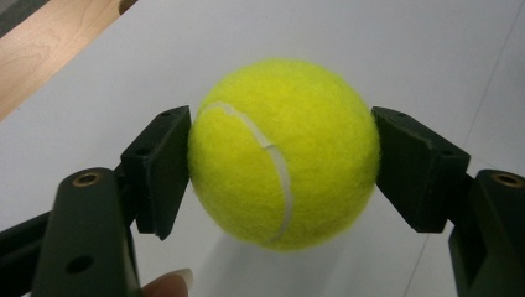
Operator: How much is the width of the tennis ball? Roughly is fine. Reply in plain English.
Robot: The width across the tennis ball works out to 66 mm.
